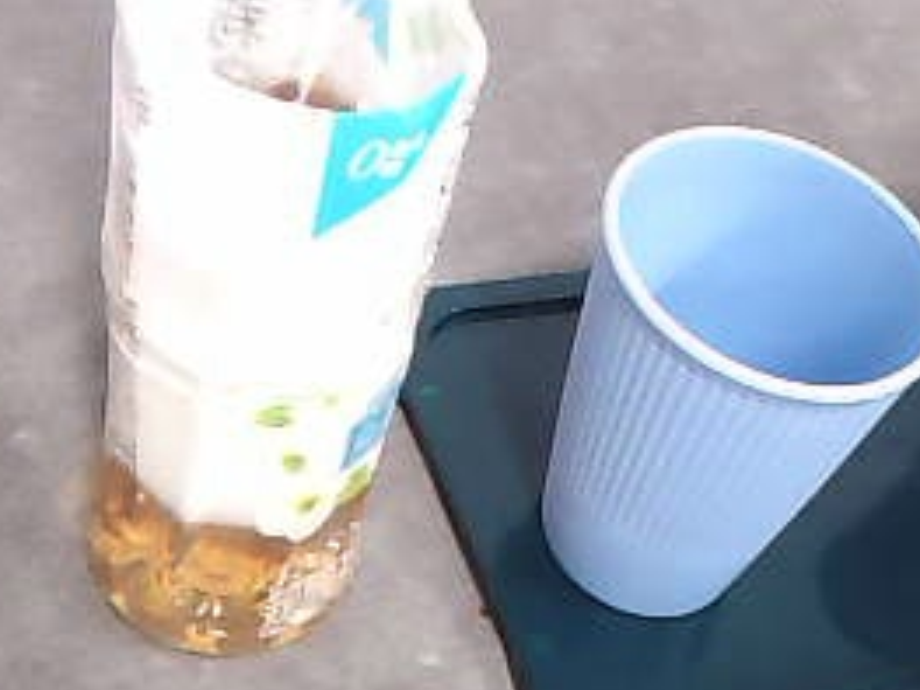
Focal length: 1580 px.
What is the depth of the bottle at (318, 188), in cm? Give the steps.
Real size: about 5.9 cm
Edges: (109, 177), (448, 195)
Apparent size = sqrt((448 - 109)^2 + (195 - 177)^2) = 339 px
Depth = focal length * real size / apparent size = 1580 * 5.9 / 339 = 27.5 cm
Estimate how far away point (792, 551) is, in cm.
44.1
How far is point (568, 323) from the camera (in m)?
0.473
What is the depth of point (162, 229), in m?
0.274
